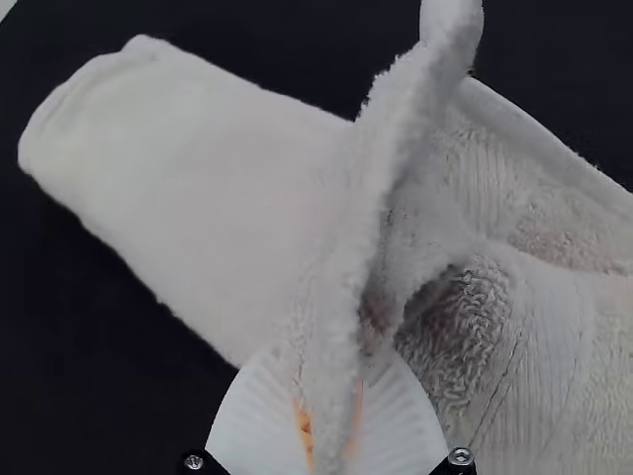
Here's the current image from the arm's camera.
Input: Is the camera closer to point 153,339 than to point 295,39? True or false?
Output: True
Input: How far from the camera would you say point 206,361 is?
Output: 212 mm
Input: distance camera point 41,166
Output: 233 mm
